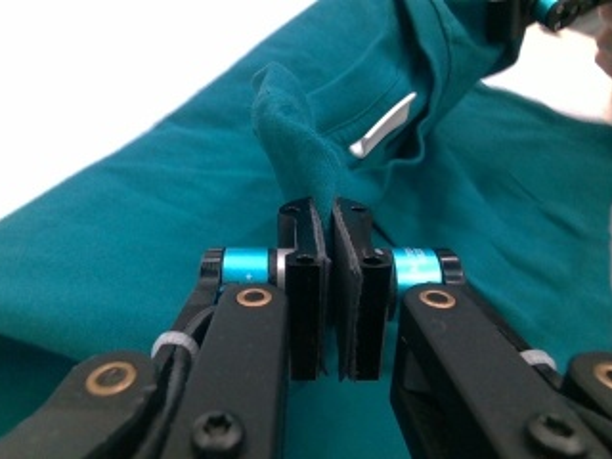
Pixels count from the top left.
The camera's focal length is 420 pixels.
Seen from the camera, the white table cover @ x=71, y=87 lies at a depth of 10 inches.
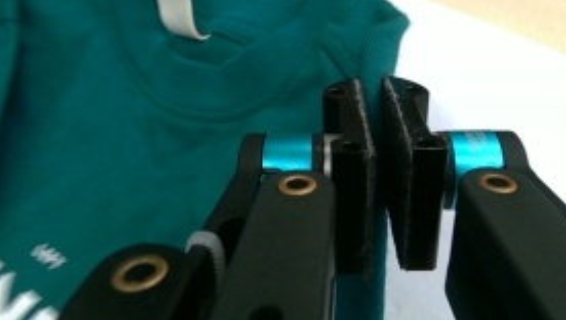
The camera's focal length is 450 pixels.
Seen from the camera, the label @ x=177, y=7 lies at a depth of 7 inches.
